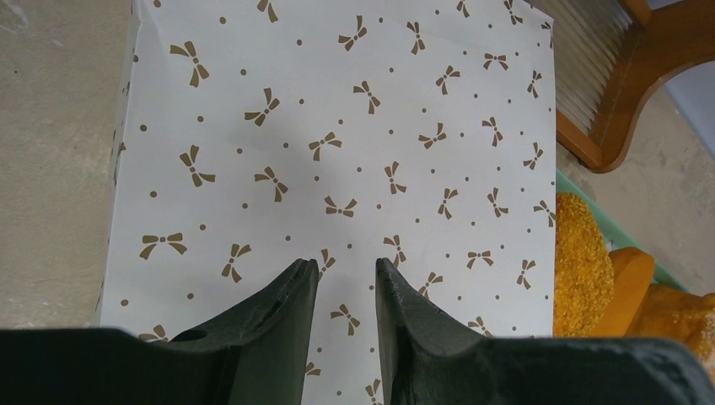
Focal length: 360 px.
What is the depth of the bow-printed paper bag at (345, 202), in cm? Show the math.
True size ≈ 23.6 cm
Edges: (114, 202), (553, 202)
Size in the image = 553 - 114 = 439 px
Distance from the camera = focal length × true size / size in the image = 360 × 23.6 / 439 = 19.4 cm
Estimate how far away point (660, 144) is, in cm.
46.4
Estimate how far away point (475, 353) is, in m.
0.034
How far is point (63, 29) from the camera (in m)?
0.190
